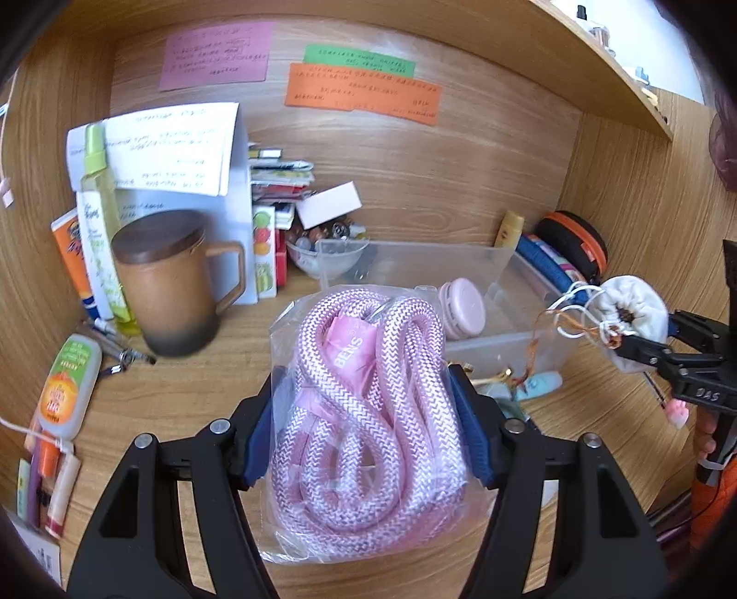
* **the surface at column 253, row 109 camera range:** 274 millimetres
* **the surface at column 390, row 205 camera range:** 402 millimetres
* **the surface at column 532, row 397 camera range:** 235 millimetres
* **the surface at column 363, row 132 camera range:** 330 millimetres
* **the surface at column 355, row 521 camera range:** 68 millimetres
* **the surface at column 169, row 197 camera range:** 205 millimetres
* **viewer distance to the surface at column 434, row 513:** 71 millimetres
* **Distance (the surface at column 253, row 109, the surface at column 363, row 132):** 149 millimetres
